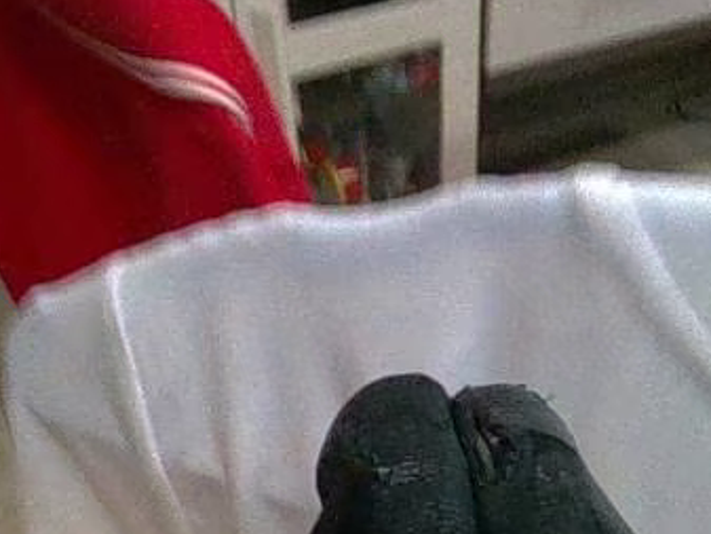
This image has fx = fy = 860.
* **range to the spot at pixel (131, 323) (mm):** 203
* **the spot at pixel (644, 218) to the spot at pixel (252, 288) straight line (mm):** 84
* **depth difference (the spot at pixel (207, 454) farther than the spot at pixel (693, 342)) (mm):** 68
